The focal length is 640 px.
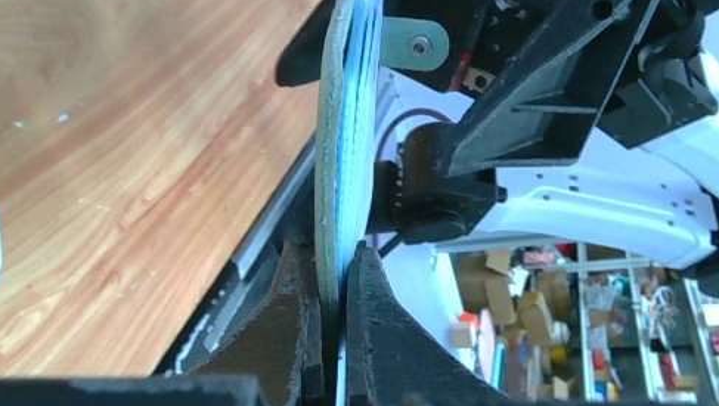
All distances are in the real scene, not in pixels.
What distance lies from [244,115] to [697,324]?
497.4cm

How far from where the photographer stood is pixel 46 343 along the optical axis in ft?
0.910

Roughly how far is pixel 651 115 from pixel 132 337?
30.9 cm

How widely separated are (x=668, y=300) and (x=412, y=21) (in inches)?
203.19

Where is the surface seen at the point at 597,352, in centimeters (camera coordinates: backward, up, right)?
(-470.7, -108.0, 172.2)

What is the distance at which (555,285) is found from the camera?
518.2cm

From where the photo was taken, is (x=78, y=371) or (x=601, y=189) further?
(x=601, y=189)

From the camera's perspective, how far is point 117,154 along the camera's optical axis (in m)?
0.332

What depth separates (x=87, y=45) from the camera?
1.041 ft

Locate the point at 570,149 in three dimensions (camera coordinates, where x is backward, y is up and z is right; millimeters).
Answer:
(-262, 22, 86)

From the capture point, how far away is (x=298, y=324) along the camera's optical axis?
95 mm

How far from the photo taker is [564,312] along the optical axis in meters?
5.003

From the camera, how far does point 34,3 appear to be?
28.8 cm

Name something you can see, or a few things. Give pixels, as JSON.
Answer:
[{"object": "holder", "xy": [350, 115]}]

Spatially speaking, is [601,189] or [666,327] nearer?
[601,189]

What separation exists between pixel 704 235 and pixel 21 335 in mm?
488

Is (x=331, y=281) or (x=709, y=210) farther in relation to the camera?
(x=709, y=210)

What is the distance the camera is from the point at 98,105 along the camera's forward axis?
321 millimetres
